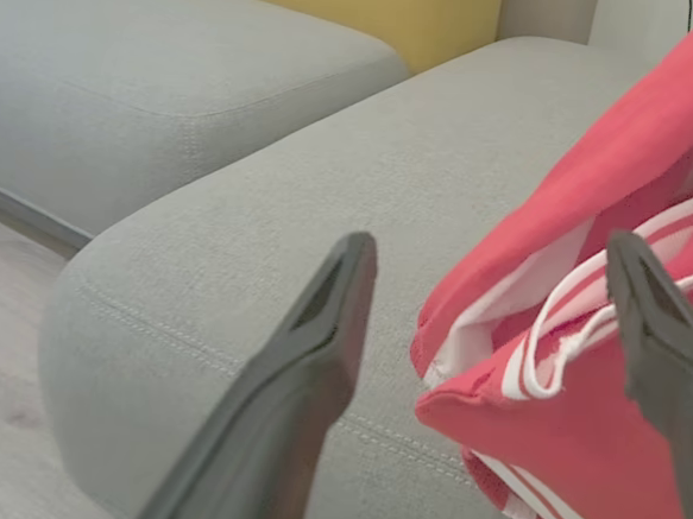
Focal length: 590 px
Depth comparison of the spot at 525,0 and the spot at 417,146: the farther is the spot at 525,0.
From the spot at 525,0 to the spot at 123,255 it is 1.032 m.
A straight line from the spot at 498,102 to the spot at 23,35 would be 0.705 m long.
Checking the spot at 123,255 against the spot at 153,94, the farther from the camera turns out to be the spot at 153,94.
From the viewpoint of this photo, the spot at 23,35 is 0.952 m away.
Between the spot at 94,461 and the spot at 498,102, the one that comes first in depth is the spot at 94,461.
